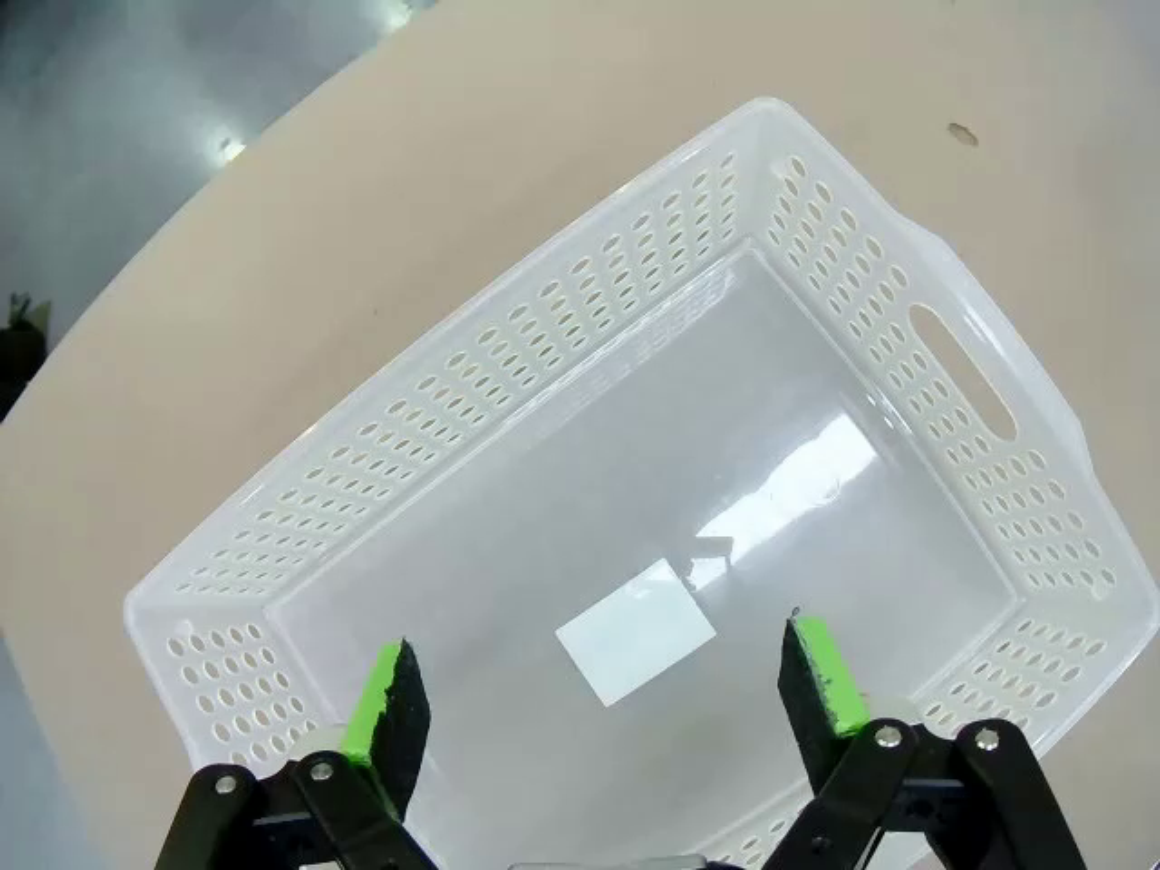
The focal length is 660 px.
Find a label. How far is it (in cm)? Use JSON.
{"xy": [631, 635], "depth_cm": 23.7}
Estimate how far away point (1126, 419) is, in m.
0.21
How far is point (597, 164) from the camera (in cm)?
26.6
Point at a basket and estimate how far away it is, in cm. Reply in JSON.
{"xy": [542, 345], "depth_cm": 22.7}
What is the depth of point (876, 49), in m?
0.26
